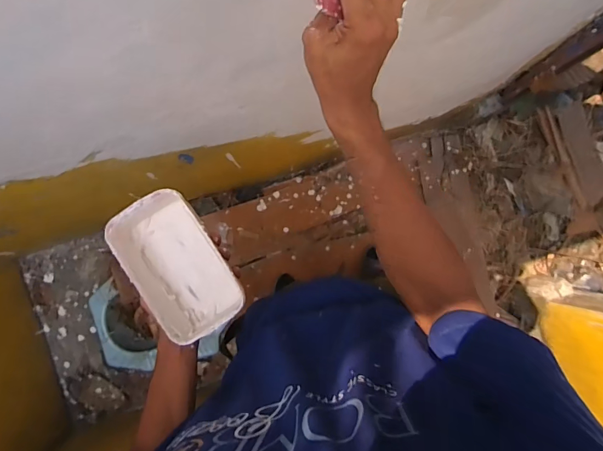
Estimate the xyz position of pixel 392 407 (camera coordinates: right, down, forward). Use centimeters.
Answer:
(7.0, 14.1, 31.5)

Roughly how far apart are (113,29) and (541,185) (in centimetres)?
173.6

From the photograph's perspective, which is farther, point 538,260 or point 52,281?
point 538,260

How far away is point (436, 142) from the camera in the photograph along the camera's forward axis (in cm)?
156.8

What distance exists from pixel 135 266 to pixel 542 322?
1.384 meters

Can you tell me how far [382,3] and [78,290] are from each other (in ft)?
4.625

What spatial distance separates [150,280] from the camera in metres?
0.539

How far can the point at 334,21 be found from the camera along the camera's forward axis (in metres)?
0.328

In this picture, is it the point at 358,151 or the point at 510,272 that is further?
the point at 510,272

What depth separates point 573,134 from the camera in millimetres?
1710

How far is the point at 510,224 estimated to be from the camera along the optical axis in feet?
5.176

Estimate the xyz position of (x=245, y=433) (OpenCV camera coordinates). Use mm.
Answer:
(-46, 170, 333)

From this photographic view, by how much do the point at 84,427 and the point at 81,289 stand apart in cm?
43.9

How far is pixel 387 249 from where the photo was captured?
1.404 feet

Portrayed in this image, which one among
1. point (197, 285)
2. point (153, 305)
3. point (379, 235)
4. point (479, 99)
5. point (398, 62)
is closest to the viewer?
point (379, 235)

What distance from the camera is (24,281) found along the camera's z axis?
1.337 metres

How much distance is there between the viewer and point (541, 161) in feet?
5.526

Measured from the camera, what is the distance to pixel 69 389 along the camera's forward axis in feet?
4.424

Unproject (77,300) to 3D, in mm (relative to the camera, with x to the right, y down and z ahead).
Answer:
(-765, 257, 1385)

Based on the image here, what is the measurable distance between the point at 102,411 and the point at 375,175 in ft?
4.520

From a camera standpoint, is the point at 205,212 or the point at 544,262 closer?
the point at 205,212

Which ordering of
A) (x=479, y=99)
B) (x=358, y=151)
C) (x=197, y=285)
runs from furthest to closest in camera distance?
1. (x=479, y=99)
2. (x=197, y=285)
3. (x=358, y=151)

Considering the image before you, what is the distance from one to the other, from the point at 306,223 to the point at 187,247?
94.4 centimetres
